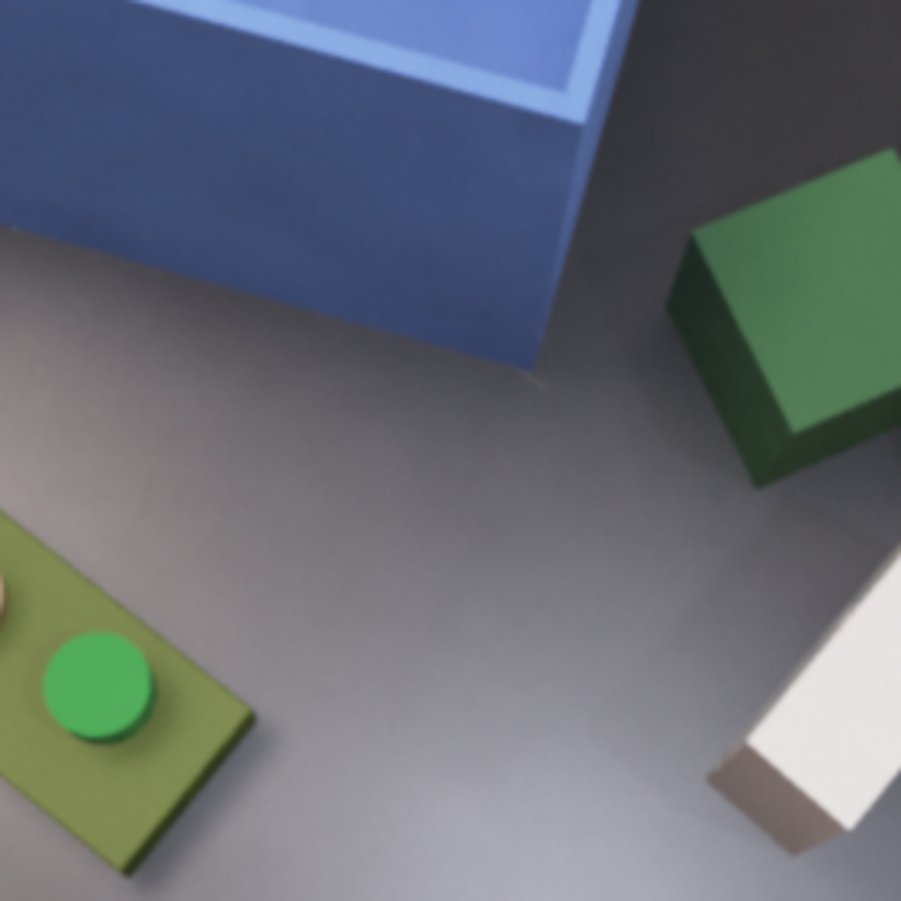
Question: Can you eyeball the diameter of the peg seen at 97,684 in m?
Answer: 0.020

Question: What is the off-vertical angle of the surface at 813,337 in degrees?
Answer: 90

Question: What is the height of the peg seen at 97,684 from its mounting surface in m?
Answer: 0.013

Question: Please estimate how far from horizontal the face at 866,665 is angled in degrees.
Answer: 0

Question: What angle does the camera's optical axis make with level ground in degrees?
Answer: 75

